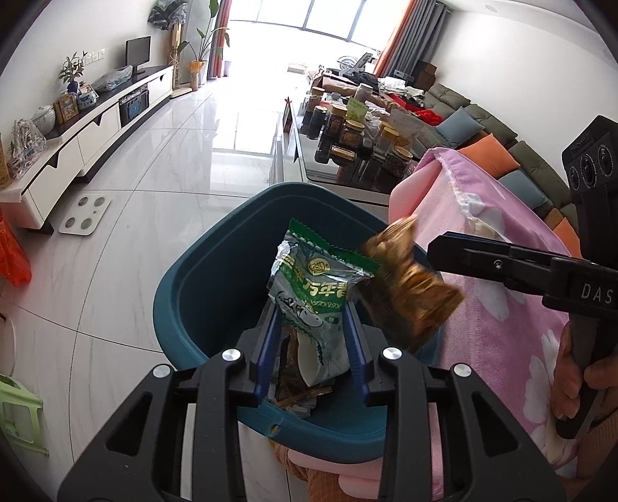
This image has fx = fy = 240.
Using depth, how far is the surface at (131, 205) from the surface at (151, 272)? ~44.0 cm
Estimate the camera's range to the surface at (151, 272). ~75.2 cm
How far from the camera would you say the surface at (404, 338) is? ~15.1 cm
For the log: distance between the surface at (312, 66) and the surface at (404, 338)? ~464.4 cm
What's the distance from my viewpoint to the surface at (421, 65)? ~231.0 cm
